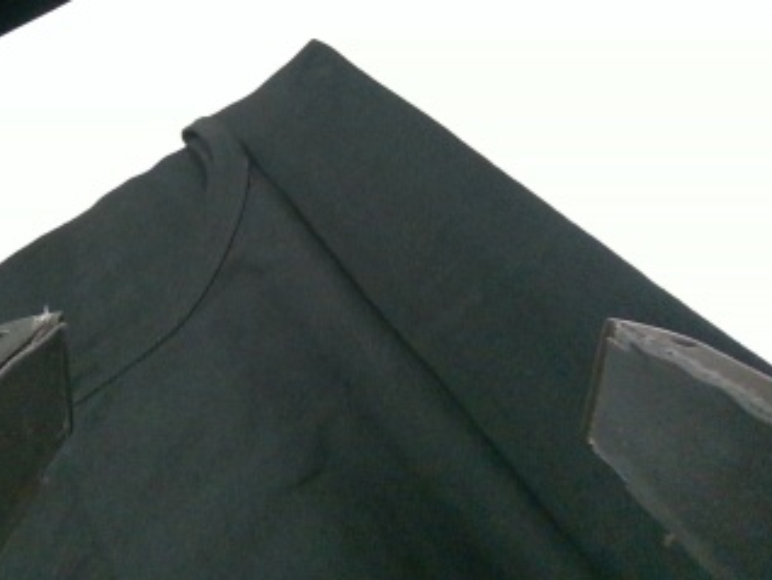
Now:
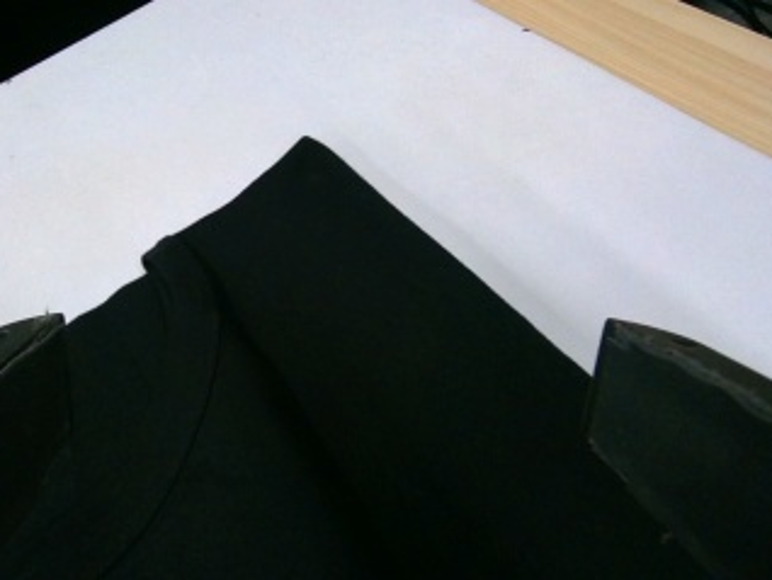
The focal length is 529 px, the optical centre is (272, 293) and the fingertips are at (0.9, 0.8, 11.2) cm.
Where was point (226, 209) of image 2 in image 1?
[253, 97]
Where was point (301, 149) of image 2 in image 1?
[311, 50]
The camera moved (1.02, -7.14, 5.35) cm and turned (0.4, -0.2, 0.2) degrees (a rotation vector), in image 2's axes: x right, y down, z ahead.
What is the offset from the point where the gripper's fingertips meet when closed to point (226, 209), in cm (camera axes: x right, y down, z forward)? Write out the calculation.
Match in image 1: (253, 97)
Lens distortion: small
With the camera's turn undone = (253, 97) rotated by (-0.4, 0.2, -0.2) degrees = (254, 101)
Shift in y = 101 - 209 = -108 px
Pixels from centre = 101 - 293 = -192 px
Depth = (focal length · move down - pixels from centre · move ahead) / shift = (529 · (-7.14) - (-192) · 5.35) / (-108) = (-3777.06 - (-1027.2)) / (-108) = -2749.86 / (-108) = 25.5 cm
Right of the camera = (x - centre x) · depth / focal length = (226 - 272) · 25.5 / 529 = -2.2 cm
Down from the camera = (y - centre y) · depth / focal length = (209 - 293) · 25.5 / 529 = -4.0 cm
From the fingertips = (right, down, depth) - fingertips = (-2.2, -4.0, 25.5) - (0.9, 0.8, 11.2) = (-3.1, -4.8, 14.3) cm
Is that point where the fingertips would close? no
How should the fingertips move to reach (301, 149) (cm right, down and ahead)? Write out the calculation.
Match in image 1: (311, 50)
Lens distortion: small
With the camera's turn undone = (311, 50) rotated by (-0.4, 0.2, -0.2) degrees = (312, 54)
Shift in y = 54 - 149 = -95 px
Pixels from centre = 54 - 293 = -239 px
Depth = (focal length · move down - pixels from centre · move ahead) / shift = (529 · (-7.14) - (-239) · 5.35) / (-95) = (-3777.06 - (-1278.65)) / (-95) = -2498.41 / (-95) = 26.3 cm
Right of the camera = (x - centre x) · depth / focal length = (301 - 272) · 26.3 / 529 = 1.4 cm
Down from the camera = (y - centre y) · depth / focal length = (149 - 293) · 26.3 / 529 = -7.2 cm
From the fingertips = (right, down, depth) - fingertips = (1.4, -7.2, 26.3) - (0.9, 0.8, 11.2) = (0.5, -8.0, 15.1) cm
Is that point where the fingertips would close? no
